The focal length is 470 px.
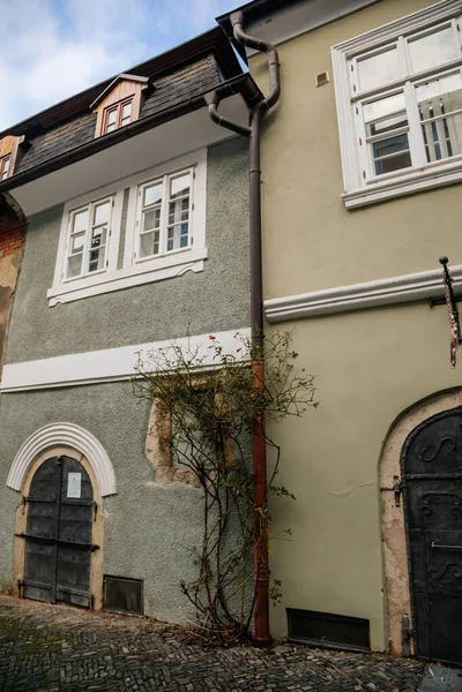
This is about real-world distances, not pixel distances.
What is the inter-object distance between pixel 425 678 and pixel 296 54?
262 inches

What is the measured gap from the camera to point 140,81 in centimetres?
722

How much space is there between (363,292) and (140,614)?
4.24m

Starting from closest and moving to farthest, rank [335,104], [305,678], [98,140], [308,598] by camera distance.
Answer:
[305,678] < [308,598] < [335,104] < [98,140]

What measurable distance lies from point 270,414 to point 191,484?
123cm

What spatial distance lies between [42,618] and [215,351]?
360cm

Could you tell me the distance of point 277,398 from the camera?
4.77 m

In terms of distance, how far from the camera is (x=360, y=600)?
4.04m

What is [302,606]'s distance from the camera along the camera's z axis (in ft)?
14.1

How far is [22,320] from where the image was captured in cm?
740

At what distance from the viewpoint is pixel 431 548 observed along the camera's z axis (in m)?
3.90

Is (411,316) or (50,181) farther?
(50,181)

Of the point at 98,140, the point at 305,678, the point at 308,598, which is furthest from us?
the point at 98,140

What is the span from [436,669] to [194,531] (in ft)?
8.13

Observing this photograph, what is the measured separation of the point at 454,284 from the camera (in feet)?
13.6

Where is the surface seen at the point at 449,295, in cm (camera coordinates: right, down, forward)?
(190, -44, 404)

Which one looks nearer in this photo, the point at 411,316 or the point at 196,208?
the point at 411,316

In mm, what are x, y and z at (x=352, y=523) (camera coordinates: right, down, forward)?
(1104, 1607, 4223)

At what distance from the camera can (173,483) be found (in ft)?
17.3

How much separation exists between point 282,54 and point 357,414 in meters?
4.71

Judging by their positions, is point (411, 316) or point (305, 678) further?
point (411, 316)

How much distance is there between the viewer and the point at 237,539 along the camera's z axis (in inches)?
186

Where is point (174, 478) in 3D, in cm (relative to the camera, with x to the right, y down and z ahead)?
(-64, 150, 530)
